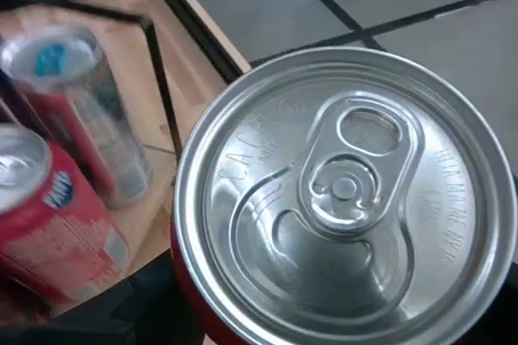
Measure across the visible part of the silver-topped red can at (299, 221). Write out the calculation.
Actual size ≈ 5.9 cm
Edge pixels: (174, 221), (516, 221)
Size in pixels = 516 - 174 = 342 px
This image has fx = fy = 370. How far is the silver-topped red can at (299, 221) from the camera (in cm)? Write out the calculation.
Depth = focal length · actual size / size in pixels = 370 · 5.9 / 342 = 6.4 cm
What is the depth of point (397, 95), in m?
0.071
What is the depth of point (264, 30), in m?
1.970
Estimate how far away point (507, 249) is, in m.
0.063
